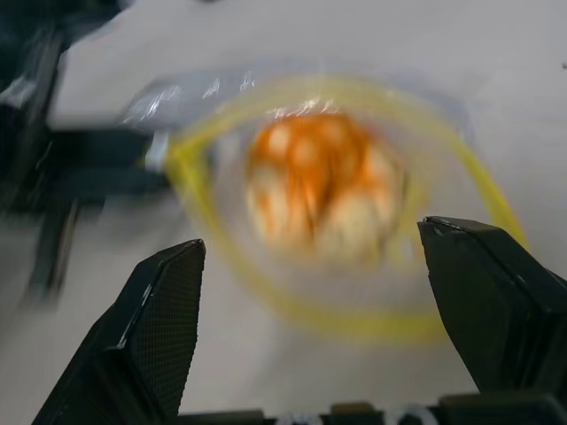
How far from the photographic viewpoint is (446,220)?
0.088 m

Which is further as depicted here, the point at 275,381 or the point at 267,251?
the point at 267,251

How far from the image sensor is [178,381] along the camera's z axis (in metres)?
0.075

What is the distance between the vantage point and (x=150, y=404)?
6.3 cm

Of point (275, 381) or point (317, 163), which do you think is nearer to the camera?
point (275, 381)

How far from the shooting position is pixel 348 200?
0.194 metres

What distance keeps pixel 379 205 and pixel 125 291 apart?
148mm

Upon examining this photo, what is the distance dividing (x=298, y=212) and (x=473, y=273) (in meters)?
0.128

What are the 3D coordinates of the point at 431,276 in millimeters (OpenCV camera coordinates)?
(40, 17, 93)

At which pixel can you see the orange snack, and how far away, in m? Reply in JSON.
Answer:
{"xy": [323, 181], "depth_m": 0.197}

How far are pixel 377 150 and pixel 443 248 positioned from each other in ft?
0.425

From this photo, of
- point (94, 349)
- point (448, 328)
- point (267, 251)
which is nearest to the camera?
point (94, 349)

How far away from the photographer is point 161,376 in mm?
68

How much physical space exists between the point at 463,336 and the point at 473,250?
0.020m

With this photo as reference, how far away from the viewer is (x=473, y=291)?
0.233 ft

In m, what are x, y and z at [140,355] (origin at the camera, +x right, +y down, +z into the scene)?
(-0.025, 0.025, 0.061)

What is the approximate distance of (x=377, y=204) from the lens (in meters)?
0.189

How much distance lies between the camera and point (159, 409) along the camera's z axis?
0.215 ft
